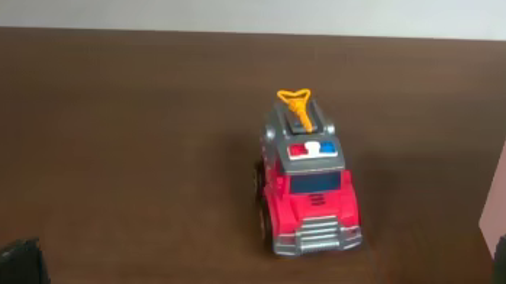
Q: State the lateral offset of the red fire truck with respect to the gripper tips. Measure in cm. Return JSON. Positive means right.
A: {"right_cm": 2.1}
